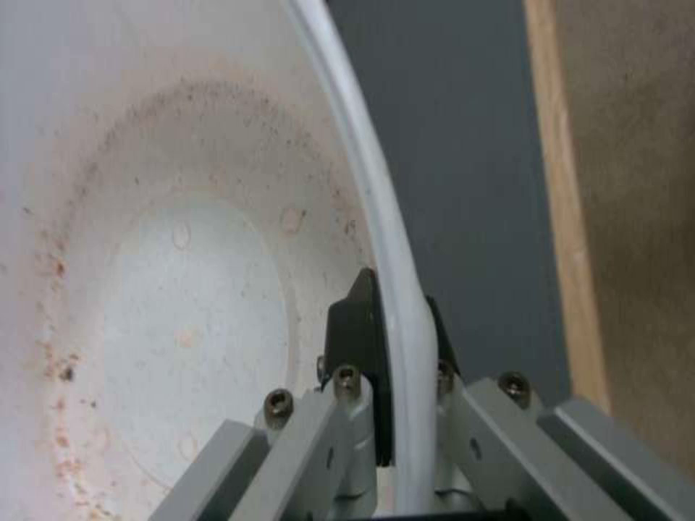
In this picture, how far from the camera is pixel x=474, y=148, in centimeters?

Its depth is about 17.8 centimeters.

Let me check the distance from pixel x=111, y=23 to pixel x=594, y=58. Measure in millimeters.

Approximately 1021 millimeters.

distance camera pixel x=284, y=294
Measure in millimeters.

That's 171 millimeters.

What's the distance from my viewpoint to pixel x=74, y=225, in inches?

7.5 inches, roughly.

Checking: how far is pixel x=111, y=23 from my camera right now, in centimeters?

Somewhere near 16.3 centimeters.

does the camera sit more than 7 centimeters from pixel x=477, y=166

yes

